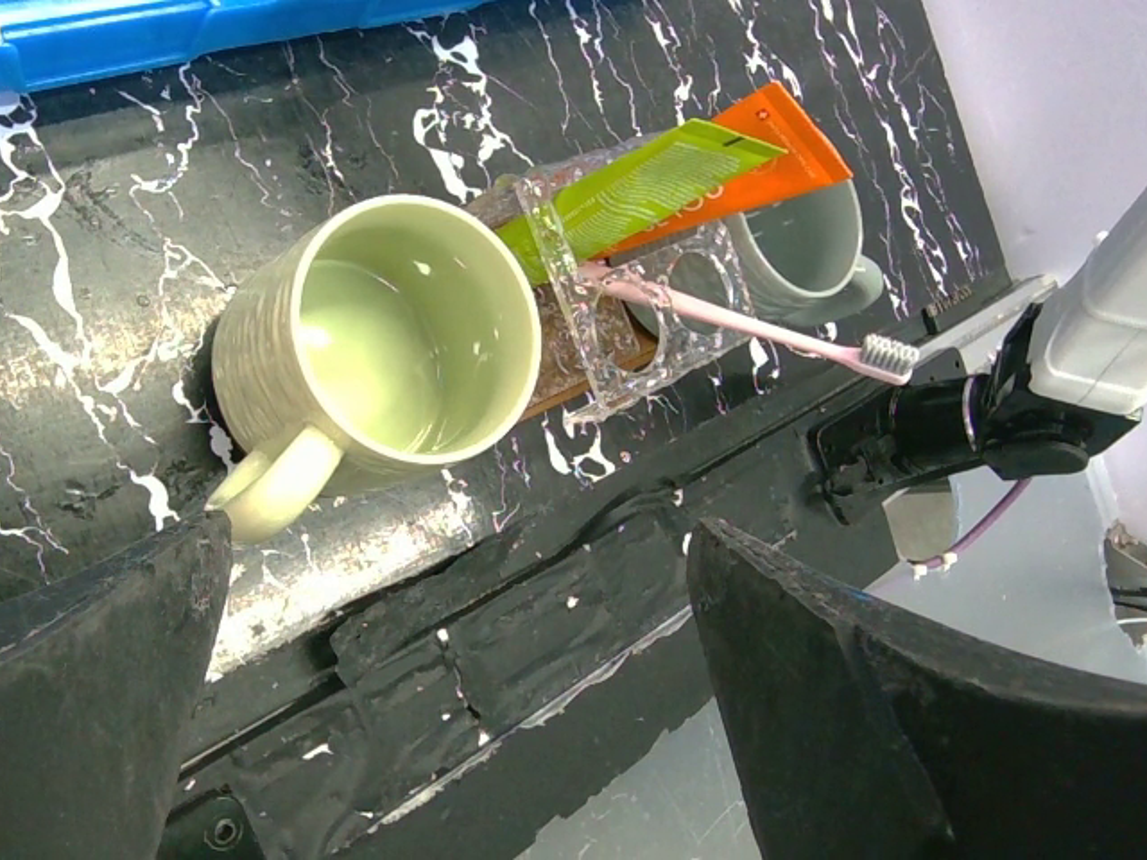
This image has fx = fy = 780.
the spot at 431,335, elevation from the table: 5.3 centimetres
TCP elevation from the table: 20.5 centimetres
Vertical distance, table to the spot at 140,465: 0.0 centimetres
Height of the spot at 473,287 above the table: 9.3 centimetres
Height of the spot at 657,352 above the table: 10.6 centimetres
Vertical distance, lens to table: 33.7 centimetres
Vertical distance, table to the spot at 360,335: 3.7 centimetres
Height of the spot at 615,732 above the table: 0.0 centimetres
